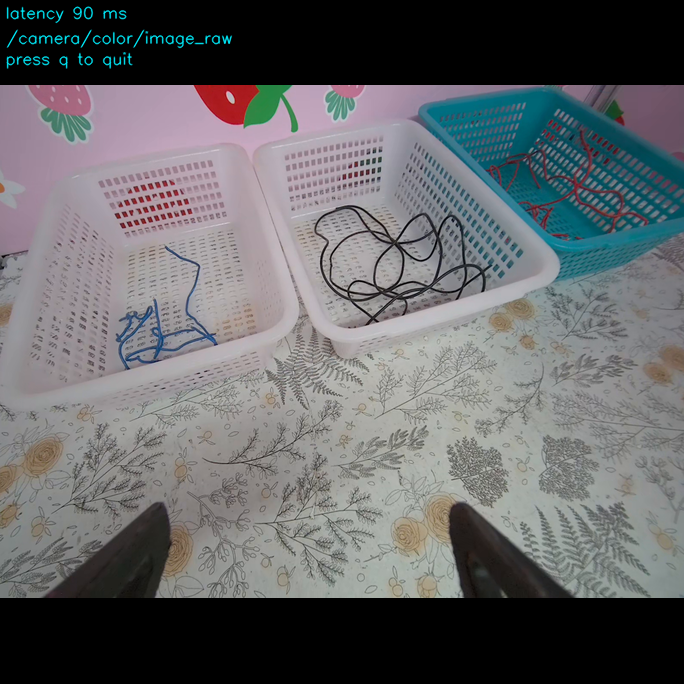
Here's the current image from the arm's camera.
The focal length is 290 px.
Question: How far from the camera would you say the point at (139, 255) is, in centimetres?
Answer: 43.2

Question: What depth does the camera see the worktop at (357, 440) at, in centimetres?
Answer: 31.2

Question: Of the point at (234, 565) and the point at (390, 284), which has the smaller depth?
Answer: point at (234, 565)

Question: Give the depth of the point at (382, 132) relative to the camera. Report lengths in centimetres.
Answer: 45.0

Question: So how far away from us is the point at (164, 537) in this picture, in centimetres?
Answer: 8.3

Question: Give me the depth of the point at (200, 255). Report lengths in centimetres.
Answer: 44.0

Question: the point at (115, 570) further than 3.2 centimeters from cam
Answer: yes

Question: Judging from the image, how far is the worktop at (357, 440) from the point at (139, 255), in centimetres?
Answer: 42.6

